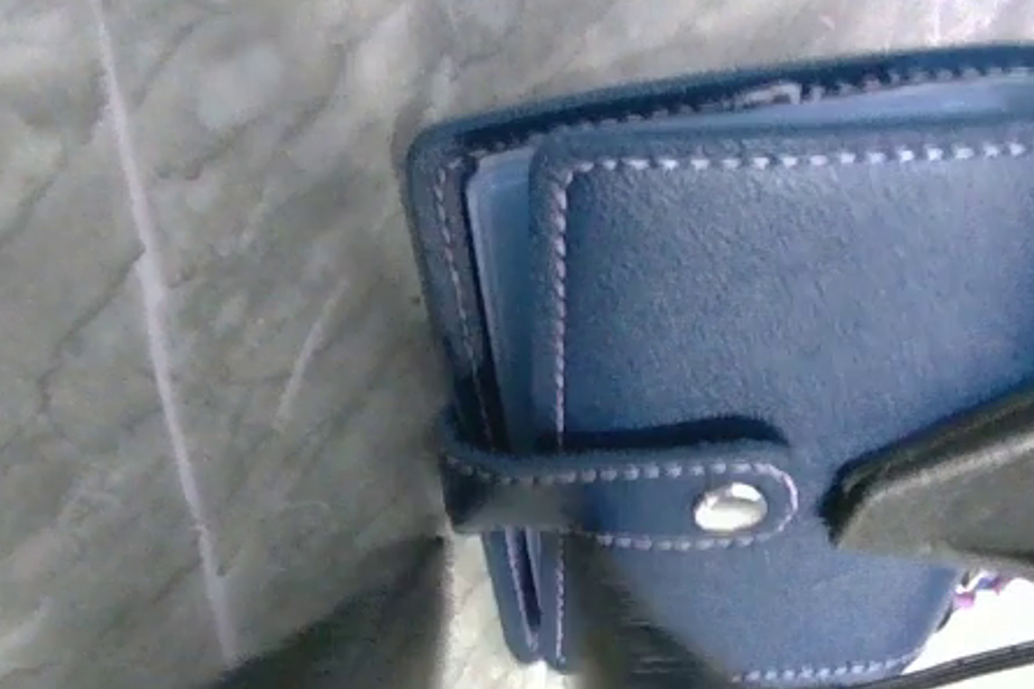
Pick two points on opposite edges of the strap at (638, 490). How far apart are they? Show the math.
Physical size ≈ 4.7 cm
Edge pixels: (444, 473), (799, 505)
Apparent size = sqrt((799 - 444)^2 + (505 - 473)^2) = 356 px
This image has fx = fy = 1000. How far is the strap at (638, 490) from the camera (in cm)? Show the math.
Depth = focal length * physical size / apparent size = 1000 * 4.7 / 356 = 13.2 cm
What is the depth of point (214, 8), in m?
0.09
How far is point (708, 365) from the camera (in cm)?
11.7
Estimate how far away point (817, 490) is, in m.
0.14
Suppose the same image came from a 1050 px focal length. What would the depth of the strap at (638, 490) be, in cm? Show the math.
Depth = focal length * physical size / apparent size = 1050 * 4.7 / 356 = 13.9 cm
